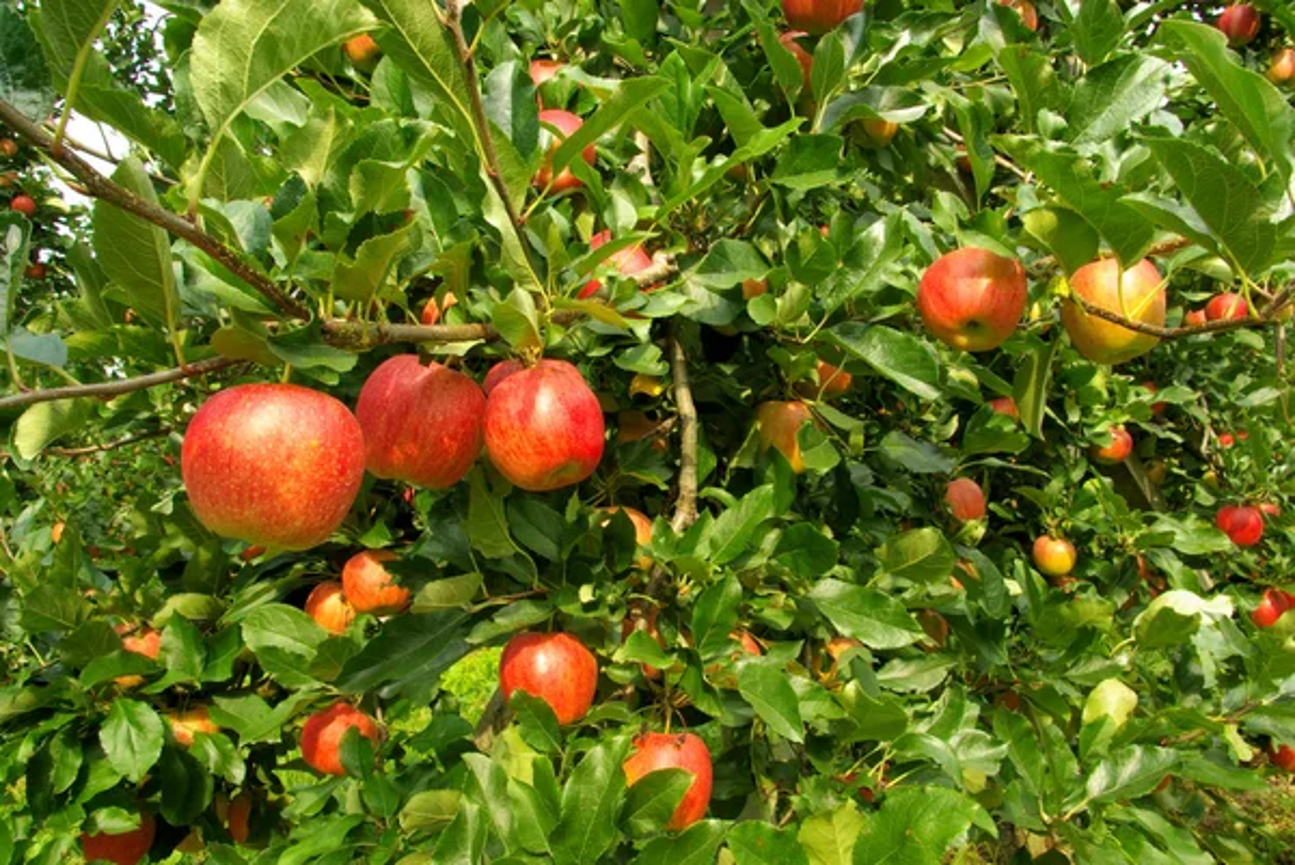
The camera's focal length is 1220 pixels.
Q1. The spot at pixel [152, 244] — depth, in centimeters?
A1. 49.2 cm or so.

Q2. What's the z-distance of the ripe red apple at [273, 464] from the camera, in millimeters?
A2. 543 mm, roughly.

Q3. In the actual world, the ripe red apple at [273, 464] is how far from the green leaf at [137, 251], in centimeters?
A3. That's roughly 10.8 cm.

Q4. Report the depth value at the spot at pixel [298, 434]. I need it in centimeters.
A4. Roughly 54.6 cm.

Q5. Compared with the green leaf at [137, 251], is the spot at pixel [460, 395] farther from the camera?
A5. yes

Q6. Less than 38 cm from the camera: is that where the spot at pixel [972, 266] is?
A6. no

